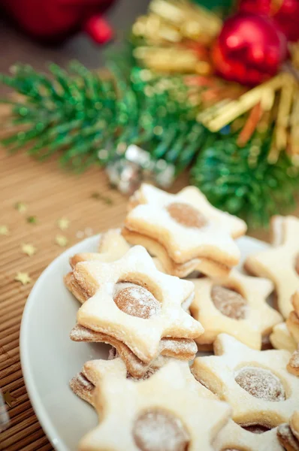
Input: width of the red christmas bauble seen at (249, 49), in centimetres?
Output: 4.3
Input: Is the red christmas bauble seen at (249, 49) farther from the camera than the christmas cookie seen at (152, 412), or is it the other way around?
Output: red christmas bauble
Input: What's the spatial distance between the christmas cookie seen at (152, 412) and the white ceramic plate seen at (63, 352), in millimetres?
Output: 54
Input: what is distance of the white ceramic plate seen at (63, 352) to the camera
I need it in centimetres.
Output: 31.8
